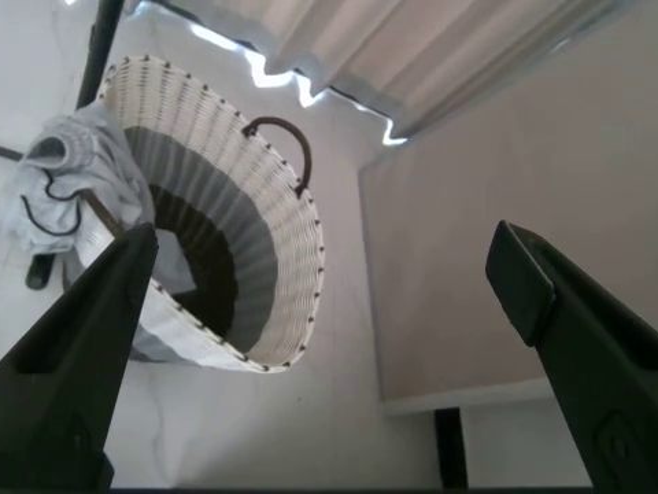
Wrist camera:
In this photo, of the spot at pixel [34, 83] and the spot at pixel [363, 262], the more distant one is the spot at pixel [363, 262].
The distance of the spot at pixel [437, 89] from the spot at pixel [363, 262] is about 0.7 meters.
The depth at the spot at pixel [437, 89] is 1.6 meters.
The spot at pixel [236, 56] has a depth from the camera of 1.5 meters.
Measured from the camera, the farther of the spot at pixel [459, 203] and the spot at pixel [150, 420] is the spot at pixel [459, 203].
Relative to the camera, the spot at pixel [50, 47] sits at a depth of 1.1 meters.
